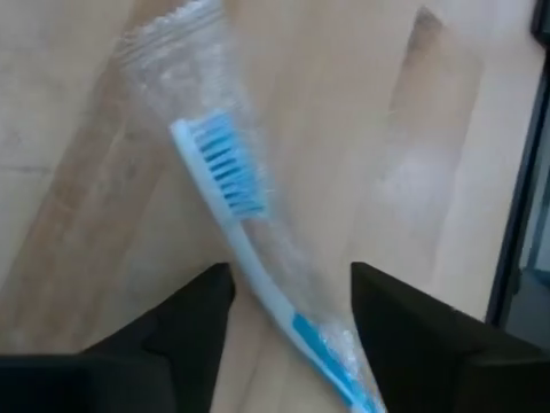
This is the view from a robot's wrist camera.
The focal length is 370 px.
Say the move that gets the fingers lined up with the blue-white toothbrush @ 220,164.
left 1.9 centimetres, up 3.1 centimetres
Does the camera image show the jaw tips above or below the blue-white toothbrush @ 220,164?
below
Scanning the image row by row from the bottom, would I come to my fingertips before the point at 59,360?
no
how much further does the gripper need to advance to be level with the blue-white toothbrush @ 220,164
0.7 centimetres
